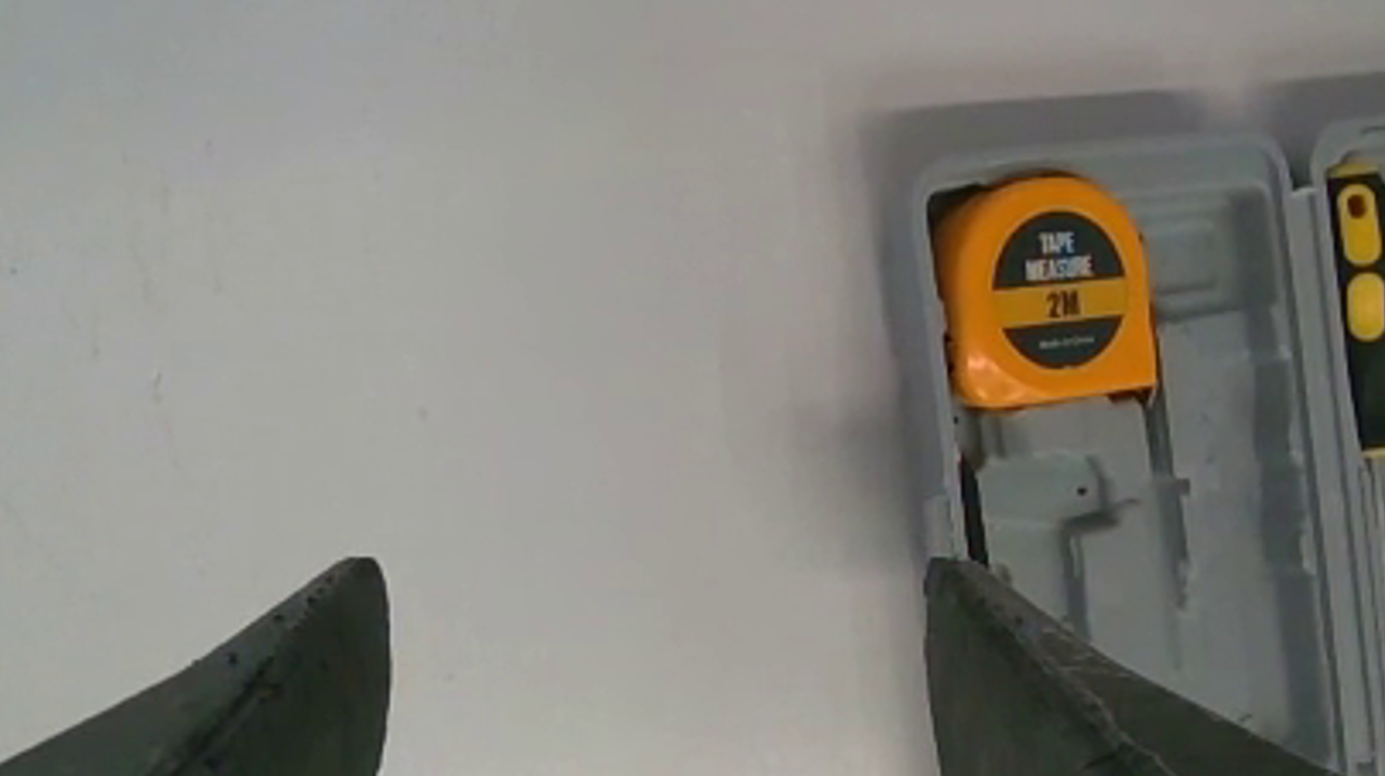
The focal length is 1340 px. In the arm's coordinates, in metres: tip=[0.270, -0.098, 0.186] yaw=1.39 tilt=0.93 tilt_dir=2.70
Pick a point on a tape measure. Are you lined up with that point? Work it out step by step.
Tape measure: pixel (1041, 254)
Where the gripper would land if it went straight down: (427, 515)
Offset right in the image ≈ 0.152 m
Offset up in the image ≈ 0.064 m
Image right, in the arm's axes = (cos(yaw), sin(yaw)) = (cos(1.39), sin(1.39)) = (0.180, 0.984)
Image up, in the arm's axes = (-sin(yaw), cos(yaw)) = (-0.984, 0.180)
Move = offset right × image right + offset up × image up = 0.152 × (0.180, 0.984) + 0.064 × (-0.984, 0.180) = (-0.036, 0.161) m
Target = tip + move = (0.270, -0.098) + (-0.036, 0.161) = (0.234, 0.063) m
Length of the move = √((-0.036)² + 0.161²) = 0.165 m
Lined up (within 0.02 m)? 0.165 ≥ 0.02, so no
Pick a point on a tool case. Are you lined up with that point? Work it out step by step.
Tool case: pixel (1215, 528)
Where the gripper would land if it went straight down: (427, 515)
Offset right in the image ≈ 0.219 m
Offset up in the image ≈ -0.009 m
Image right, in the arm's axes = (cos(yaw), sin(yaw)) = (cos(1.39), sin(1.39)) = (0.180, 0.984)
Image up, in the arm's axes = (-sin(yaw), cos(yaw)) = (-0.984, 0.180)
Move = offset right × image right + offset up × image up = 0.219 × (0.180, 0.984) + (-0.009) × (-0.984, 0.180) = (0.048, 0.214) m
Target = tip + move = (0.270, -0.098) + (0.048, 0.214) = (0.318, 0.116) m
Length of the move = √(0.048² + 0.214²) = 0.219 m
Lined up (within 0.02 m)? 0.219 ≥ 0.02, so no
